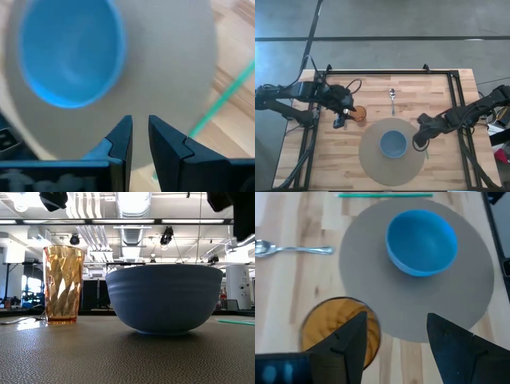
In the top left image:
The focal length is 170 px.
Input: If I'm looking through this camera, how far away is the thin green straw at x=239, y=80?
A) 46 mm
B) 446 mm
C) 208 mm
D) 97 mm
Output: C) 208 mm
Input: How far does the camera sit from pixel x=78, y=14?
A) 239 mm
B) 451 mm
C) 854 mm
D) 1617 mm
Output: A) 239 mm
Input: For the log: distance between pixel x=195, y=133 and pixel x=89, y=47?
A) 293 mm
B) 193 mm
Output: B) 193 mm
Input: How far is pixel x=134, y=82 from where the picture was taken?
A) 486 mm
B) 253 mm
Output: B) 253 mm
